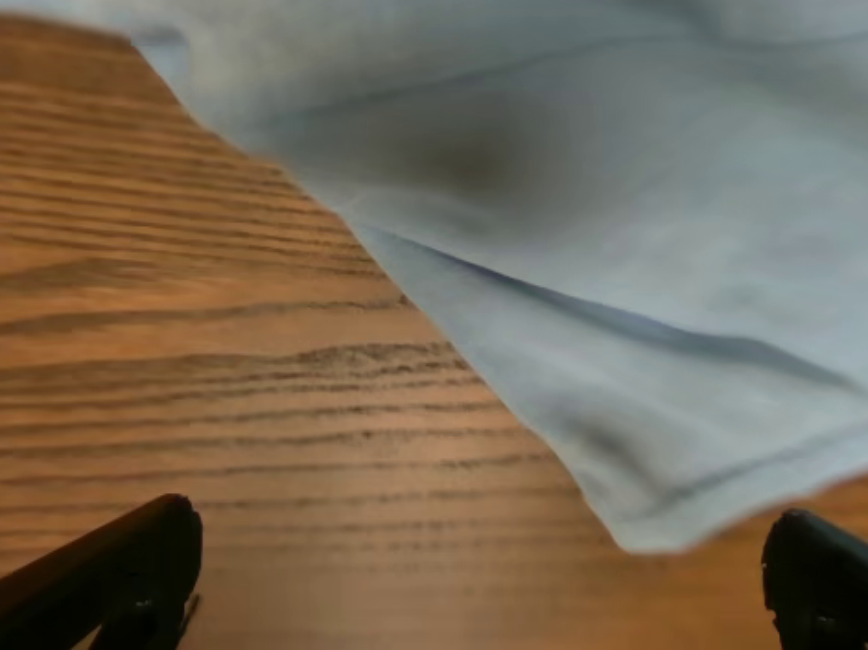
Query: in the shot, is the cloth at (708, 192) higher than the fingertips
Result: Yes.
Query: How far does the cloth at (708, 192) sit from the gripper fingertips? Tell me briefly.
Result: My estimate: 3.4 inches.
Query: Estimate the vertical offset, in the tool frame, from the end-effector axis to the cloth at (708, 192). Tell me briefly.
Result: It's 1.6 inches up in the gripper's frame.
